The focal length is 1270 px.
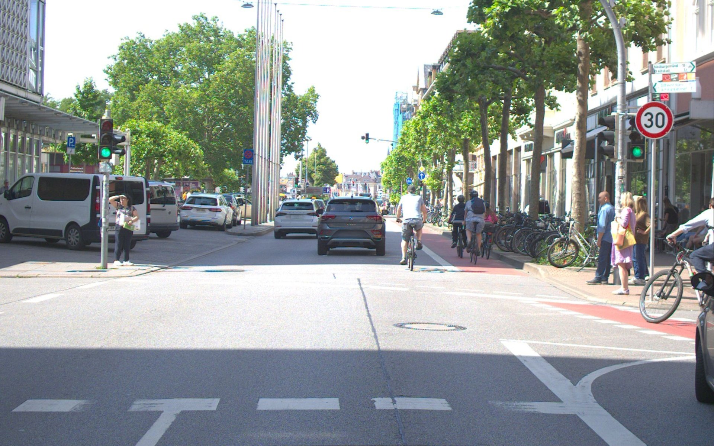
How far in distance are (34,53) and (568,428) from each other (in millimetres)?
44060

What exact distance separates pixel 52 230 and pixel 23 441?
25.6m

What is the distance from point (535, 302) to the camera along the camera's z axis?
19.4m

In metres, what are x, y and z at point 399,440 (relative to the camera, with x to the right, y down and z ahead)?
(0.29, 1.41, 8.09)

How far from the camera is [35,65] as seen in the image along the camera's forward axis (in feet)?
163

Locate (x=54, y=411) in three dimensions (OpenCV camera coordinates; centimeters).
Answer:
(-216, 138, 916)

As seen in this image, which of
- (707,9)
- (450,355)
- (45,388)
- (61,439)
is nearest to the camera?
(61,439)

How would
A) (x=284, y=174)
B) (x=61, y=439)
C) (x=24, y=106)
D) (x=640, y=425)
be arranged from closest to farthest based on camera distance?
(x=61, y=439) < (x=640, y=425) < (x=24, y=106) < (x=284, y=174)

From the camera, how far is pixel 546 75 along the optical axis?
137 feet

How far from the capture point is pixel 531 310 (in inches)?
704

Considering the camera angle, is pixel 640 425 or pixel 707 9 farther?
pixel 707 9

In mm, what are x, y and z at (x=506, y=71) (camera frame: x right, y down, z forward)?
(4887, -4723, 41062)

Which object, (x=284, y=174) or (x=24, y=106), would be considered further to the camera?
(x=284, y=174)

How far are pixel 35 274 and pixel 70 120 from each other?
3155 centimetres

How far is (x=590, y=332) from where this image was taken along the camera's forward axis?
15114 mm

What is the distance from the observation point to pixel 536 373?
37.3 feet

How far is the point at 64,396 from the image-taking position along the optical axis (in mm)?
9709

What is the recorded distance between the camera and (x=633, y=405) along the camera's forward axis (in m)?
9.90

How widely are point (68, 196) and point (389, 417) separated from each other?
25.2 meters

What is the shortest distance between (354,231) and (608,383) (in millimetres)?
21255

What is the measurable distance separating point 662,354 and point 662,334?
2156 mm

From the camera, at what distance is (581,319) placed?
1676 centimetres
